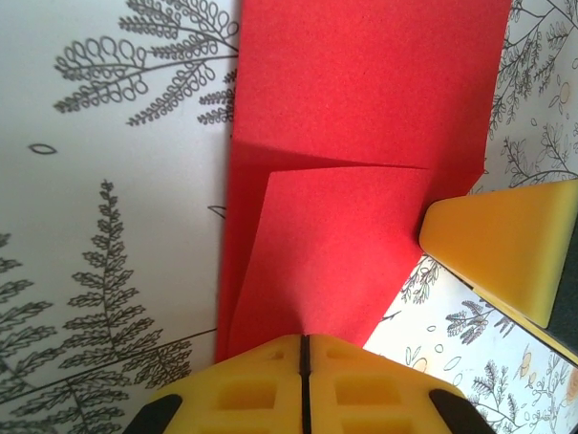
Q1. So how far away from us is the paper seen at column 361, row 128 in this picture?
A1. 9.1cm

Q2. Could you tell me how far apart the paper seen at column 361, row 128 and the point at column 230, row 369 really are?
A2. 6.2cm

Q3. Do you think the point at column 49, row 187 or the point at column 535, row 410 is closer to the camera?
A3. the point at column 49, row 187

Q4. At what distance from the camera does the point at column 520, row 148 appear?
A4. 14.2cm

